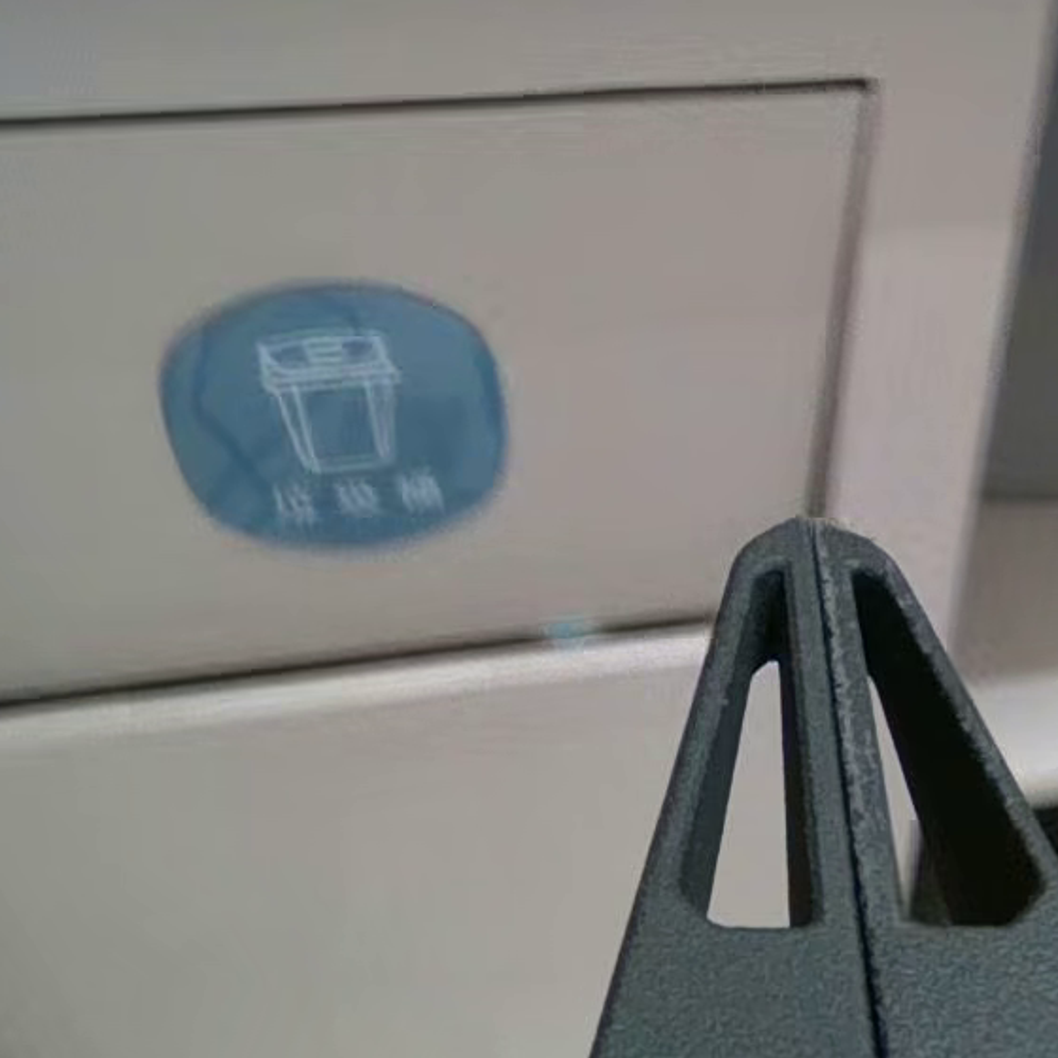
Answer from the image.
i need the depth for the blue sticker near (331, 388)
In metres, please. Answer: 0.367m.
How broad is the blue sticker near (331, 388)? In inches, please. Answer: 3.9in.
